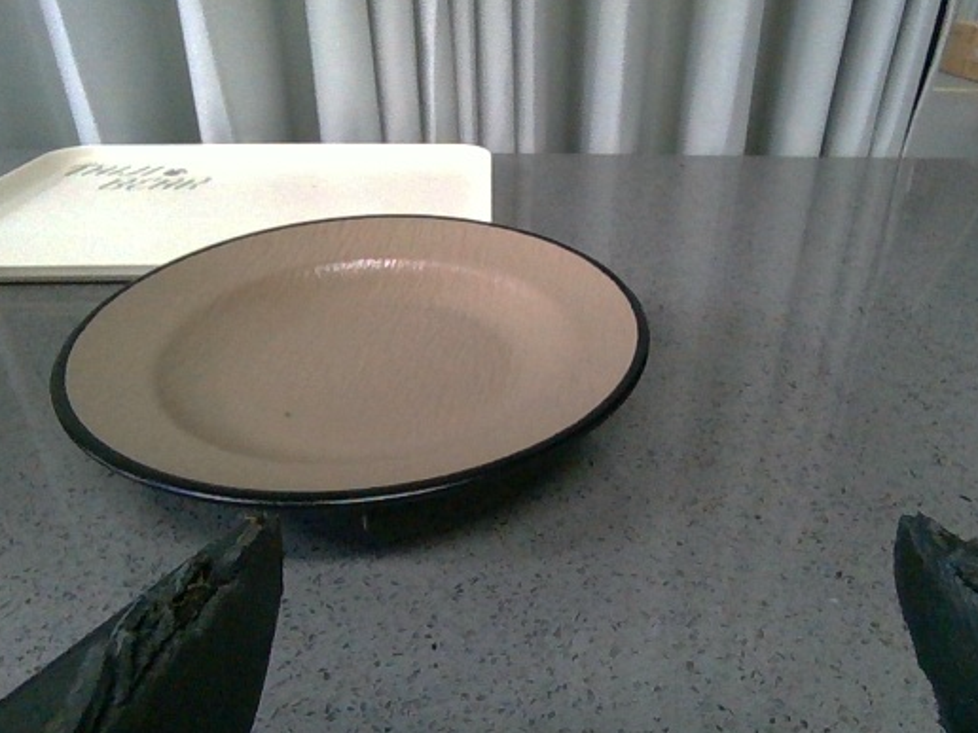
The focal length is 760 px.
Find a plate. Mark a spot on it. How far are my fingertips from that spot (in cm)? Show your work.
Where the fingertips would meet: at (569, 536), depth ≈ 10.0 cm
Plate: at (368, 358), depth ≈ 33.4 cm
Ahead = object depth - fingertip depth = 33.4 - 10.0 = 23.4 cm
Right of the fingertips ≈ -7.1 cm
Down from the fingertips ≈ -2.6 cm
Total distance = √(ahead² + right² + down²) = √(23.4² + (-7.1)² + (-2.6)²) = 24.6 cm
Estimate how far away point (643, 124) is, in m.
0.721
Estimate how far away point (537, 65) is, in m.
0.667
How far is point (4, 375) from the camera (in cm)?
35.4
